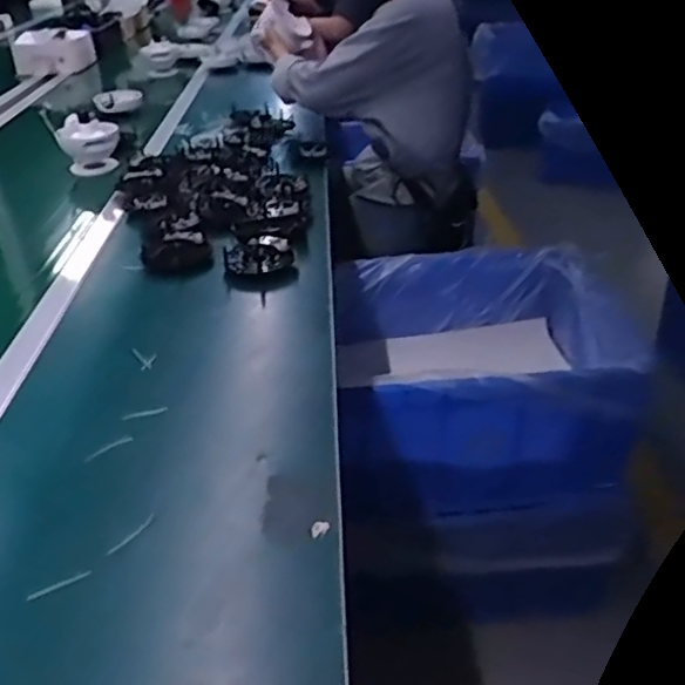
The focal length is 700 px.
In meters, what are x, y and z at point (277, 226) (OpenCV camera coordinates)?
(-0.099, -0.175, 1.070)

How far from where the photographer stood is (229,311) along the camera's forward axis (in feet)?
3.107

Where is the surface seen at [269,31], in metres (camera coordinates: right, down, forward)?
(-0.169, -0.718, 1.625)

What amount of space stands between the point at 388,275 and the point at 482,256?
18.7 cm

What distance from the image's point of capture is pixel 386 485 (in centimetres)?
116.3

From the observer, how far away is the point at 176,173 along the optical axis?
50.31 inches

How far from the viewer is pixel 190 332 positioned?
2.878 ft

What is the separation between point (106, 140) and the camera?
1363mm

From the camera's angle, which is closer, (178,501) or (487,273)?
(178,501)

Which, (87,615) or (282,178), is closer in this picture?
(87,615)

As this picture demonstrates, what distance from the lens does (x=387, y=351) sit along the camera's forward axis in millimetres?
1525

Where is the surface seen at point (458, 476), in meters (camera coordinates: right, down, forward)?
(0.193, 0.224, 1.174)

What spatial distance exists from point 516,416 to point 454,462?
0.128 meters

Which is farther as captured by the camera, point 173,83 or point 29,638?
point 173,83

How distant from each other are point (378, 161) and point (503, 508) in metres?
0.911

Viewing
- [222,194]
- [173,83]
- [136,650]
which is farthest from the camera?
[173,83]

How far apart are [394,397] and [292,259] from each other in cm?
26.4

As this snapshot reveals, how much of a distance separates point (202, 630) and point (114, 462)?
213 mm

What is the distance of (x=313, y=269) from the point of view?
102.4cm

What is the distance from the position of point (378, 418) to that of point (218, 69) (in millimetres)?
1562

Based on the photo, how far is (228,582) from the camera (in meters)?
0.547

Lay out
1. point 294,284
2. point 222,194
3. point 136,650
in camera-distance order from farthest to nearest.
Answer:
point 222,194
point 294,284
point 136,650

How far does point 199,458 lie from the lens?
657 millimetres
